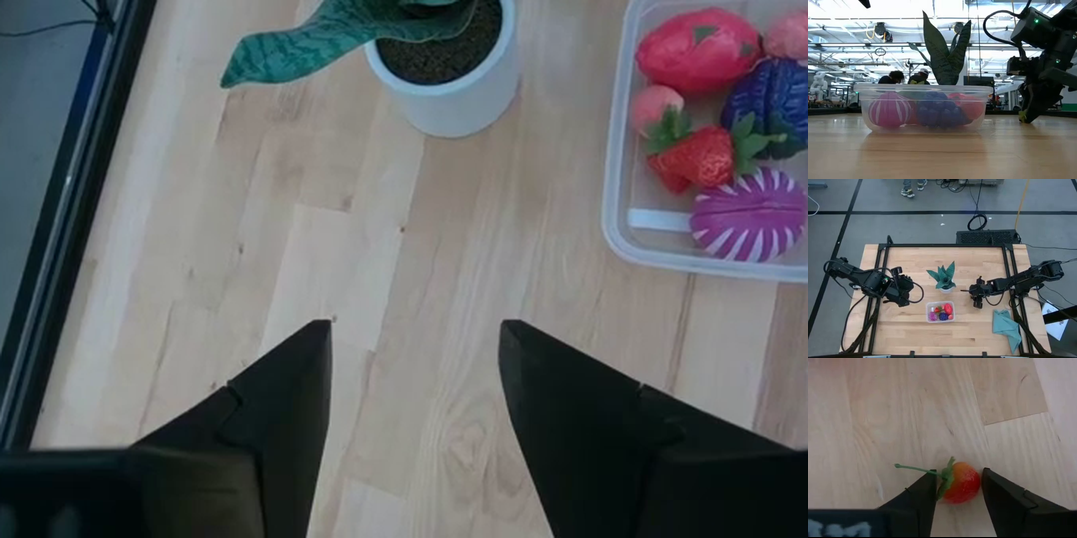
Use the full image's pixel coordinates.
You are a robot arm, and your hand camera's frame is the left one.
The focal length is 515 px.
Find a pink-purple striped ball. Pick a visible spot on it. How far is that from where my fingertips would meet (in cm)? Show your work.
Where the fingertips would meet: at (421, 346), depth ≈ 11.0 cm
Pink-purple striped ball: at (748, 221), depth ≈ 27.8 cm
Forward = object depth - fingertip depth = 27.8 - 11.0 = 16.8 cm
Right of the fingertips ≈ 19.5 cm
Down from the fingertips ≈ -3.9 cm
Straight-line distance = √(forward² + right² + down²) = √(16.8² + 19.5² + (-3.9)²) = 26.0 cm
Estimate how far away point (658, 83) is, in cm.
31.4
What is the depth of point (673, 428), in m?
0.06
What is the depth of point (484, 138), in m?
0.38
